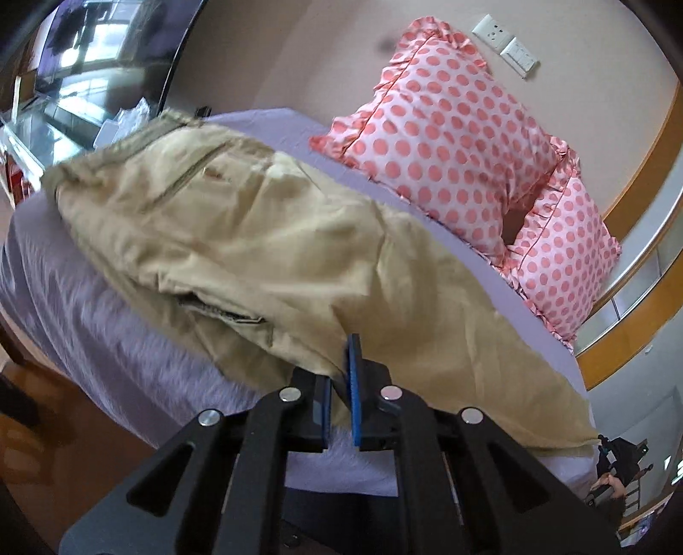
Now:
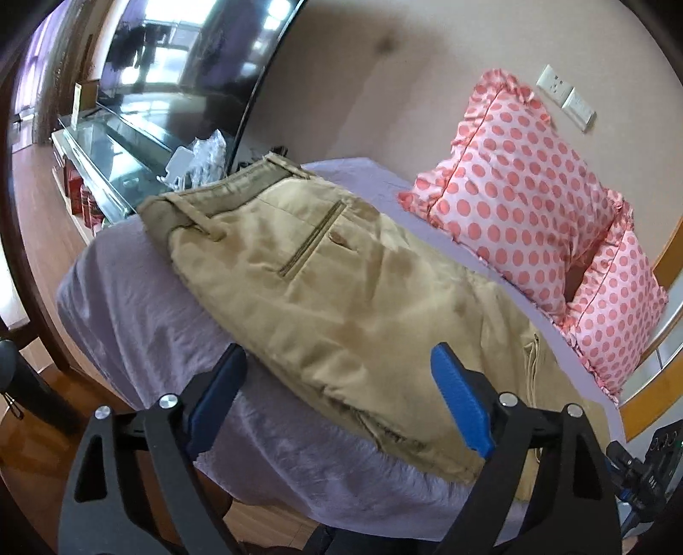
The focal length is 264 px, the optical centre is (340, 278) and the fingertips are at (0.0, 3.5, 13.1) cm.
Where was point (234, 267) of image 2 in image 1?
[102, 207]
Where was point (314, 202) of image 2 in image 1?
[196, 144]
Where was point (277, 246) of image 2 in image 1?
[149, 186]
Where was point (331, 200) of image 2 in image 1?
[217, 142]
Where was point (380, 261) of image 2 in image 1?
[256, 189]
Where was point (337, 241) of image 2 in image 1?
[212, 176]
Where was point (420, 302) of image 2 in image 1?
[298, 224]
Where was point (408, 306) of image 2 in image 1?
[282, 228]
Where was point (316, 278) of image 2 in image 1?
[179, 210]
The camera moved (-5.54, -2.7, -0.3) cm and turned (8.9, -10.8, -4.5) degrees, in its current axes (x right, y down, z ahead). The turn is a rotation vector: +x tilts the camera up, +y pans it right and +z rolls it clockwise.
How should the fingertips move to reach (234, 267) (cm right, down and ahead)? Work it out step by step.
In image 1: (102, 207)
Lens distortion: too large to triangulate
Depth ~ 13.6 cm
Right of the camera ~ -5.8 cm
Down from the camera ~ -0.6 cm
From the fingertips = (right, down, depth) - fingertips = (-5.8, -0.6, 13.6) - (0.0, 3.5, 13.1) = (-5.8, -4.1, 0.5) cm
Is that point where the fingertips would close? no
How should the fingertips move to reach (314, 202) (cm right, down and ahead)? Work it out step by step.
In image 1: (196, 144)
Lens distortion: too large to triangulate
Depth ~ 21.8 cm
Right of the camera ~ -2.2 cm
Down from the camera ~ -6.5 cm
From the fingertips = (right, down, depth) - fingertips = (-2.2, -6.5, 21.8) - (0.0, 3.5, 13.1) = (-2.2, -10.0, 8.7) cm
Is that point where the fingertips would close? no
